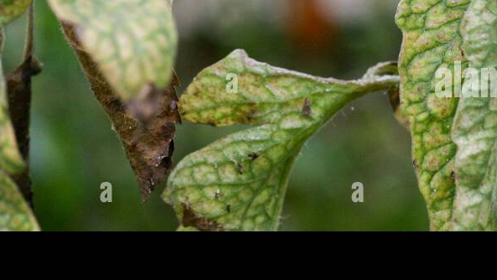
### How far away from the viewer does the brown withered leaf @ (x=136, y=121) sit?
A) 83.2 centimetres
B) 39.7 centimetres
B

